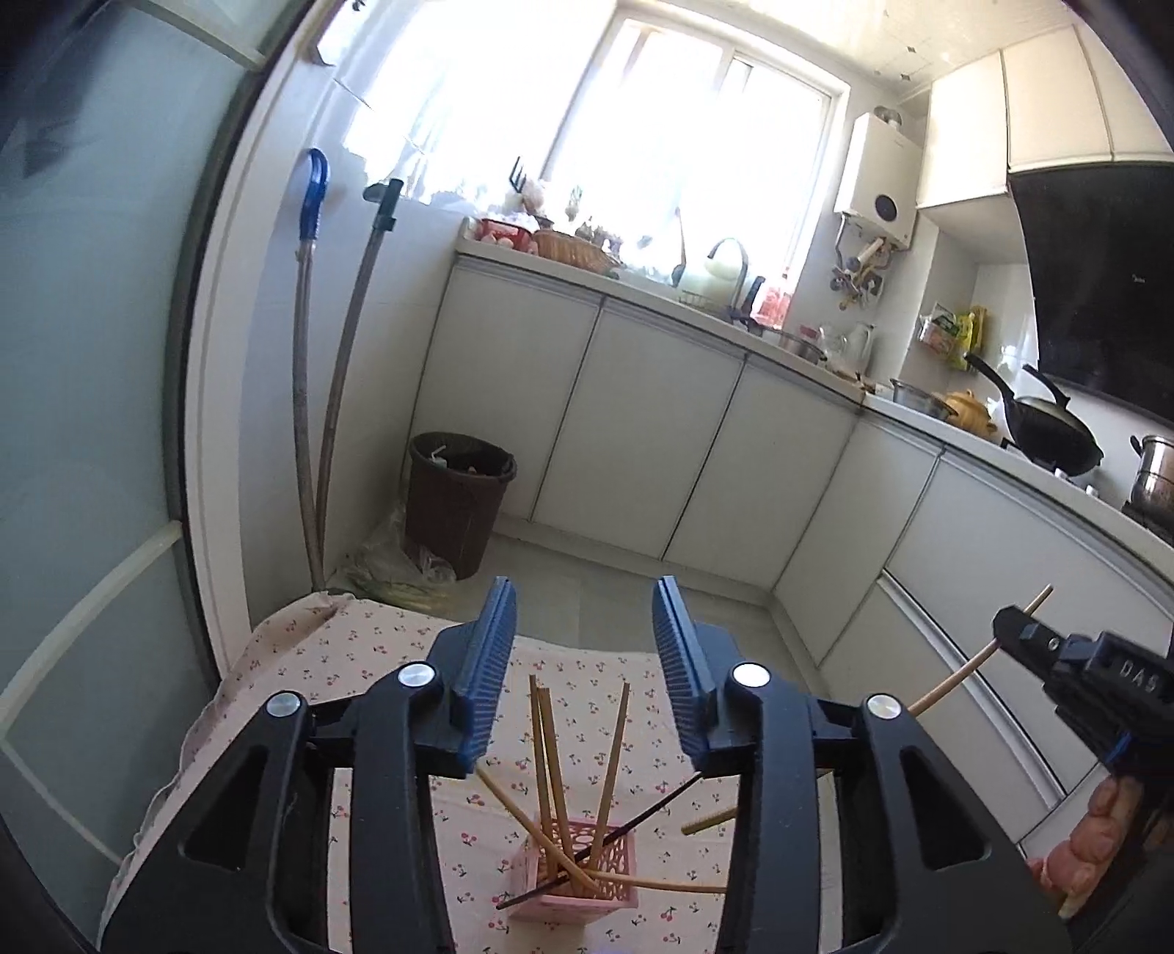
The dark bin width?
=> 0.213 m.
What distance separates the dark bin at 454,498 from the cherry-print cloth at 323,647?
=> 0.531 m.
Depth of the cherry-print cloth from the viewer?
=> 0.431 m.
